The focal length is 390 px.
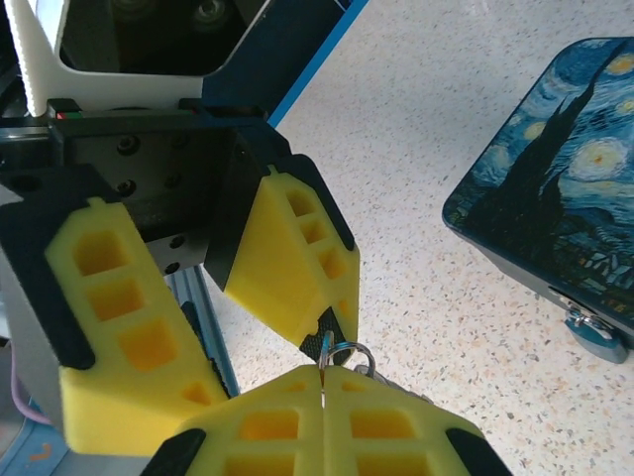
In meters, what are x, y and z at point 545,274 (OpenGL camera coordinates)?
(0.102, -0.014, -0.173)

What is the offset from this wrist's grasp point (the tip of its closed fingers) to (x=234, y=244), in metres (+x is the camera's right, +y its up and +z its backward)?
(-0.033, 0.034, -0.053)

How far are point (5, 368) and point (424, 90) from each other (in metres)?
0.79

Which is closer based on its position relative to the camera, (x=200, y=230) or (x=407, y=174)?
(x=200, y=230)

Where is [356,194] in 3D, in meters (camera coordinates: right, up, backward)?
(0.041, 0.051, -0.422)

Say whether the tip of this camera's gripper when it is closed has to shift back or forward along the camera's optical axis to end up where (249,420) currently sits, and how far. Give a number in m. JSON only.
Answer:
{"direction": "back", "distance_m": 0.022}

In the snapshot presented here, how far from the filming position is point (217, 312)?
521mm

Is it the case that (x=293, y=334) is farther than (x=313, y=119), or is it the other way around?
(x=313, y=119)

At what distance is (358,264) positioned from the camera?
132 millimetres

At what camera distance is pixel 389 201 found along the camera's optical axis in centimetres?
37.8

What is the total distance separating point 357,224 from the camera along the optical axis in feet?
1.31

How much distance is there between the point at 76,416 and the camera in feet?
0.25

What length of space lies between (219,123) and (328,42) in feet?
2.10

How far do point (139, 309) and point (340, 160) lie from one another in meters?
0.41

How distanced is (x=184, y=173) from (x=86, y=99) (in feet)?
0.11

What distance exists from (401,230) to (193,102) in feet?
0.82

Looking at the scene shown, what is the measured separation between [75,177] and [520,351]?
9.70 inches

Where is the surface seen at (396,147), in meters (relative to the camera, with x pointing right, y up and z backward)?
(0.083, 0.100, -0.409)

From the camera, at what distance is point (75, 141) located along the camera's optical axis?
0.10m

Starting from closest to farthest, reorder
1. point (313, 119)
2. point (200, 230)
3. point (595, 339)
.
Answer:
point (200, 230) → point (595, 339) → point (313, 119)

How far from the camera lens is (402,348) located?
11.65 inches

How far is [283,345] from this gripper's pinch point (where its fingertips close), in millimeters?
313

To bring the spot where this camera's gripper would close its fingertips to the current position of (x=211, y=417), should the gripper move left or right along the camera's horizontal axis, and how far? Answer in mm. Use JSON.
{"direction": "left", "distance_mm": 20}

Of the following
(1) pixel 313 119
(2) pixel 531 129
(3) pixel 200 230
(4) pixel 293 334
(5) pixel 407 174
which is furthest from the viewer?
(1) pixel 313 119

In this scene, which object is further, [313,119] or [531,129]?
[313,119]

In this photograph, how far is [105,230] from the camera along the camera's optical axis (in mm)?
87

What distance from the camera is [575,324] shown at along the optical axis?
19.4 centimetres
